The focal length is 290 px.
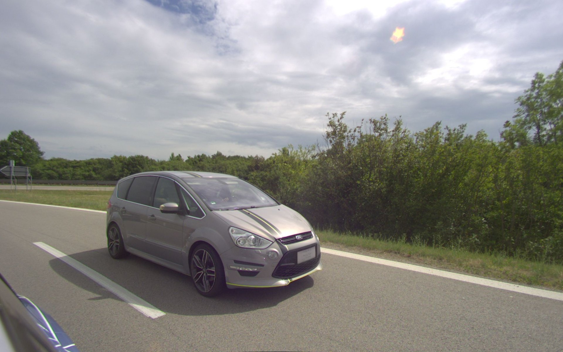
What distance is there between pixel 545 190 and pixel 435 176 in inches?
117

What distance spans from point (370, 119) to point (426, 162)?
2733 millimetres

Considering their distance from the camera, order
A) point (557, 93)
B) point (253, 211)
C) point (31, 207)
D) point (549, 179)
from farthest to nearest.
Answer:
point (31, 207), point (557, 93), point (549, 179), point (253, 211)

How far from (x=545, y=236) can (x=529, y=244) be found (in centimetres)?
48

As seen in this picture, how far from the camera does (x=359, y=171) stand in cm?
1222

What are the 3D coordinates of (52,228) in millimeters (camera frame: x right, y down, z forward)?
(-6922, 1612, 9023)

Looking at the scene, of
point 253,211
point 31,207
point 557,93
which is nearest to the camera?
point 253,211

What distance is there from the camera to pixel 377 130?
12163 mm

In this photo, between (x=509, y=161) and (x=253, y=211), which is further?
(x=509, y=161)

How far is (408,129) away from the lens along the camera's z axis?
1155 centimetres

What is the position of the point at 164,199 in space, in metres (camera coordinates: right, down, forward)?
(-1.80, 0.37, 4.69)

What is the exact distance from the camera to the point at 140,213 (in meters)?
4.82

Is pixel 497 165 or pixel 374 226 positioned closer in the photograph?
pixel 497 165

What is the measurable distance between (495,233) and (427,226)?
1986mm

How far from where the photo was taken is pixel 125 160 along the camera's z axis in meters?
72.0

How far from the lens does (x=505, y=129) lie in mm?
15725

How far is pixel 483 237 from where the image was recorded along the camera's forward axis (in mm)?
9305

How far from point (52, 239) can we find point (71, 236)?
17.2 inches

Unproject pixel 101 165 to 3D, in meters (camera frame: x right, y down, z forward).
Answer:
(-41.93, -2.25, 69.99)

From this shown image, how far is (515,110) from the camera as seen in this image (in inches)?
573

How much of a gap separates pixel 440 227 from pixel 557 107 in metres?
11.7

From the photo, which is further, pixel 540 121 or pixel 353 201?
pixel 540 121

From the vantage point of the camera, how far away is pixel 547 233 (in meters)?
8.44
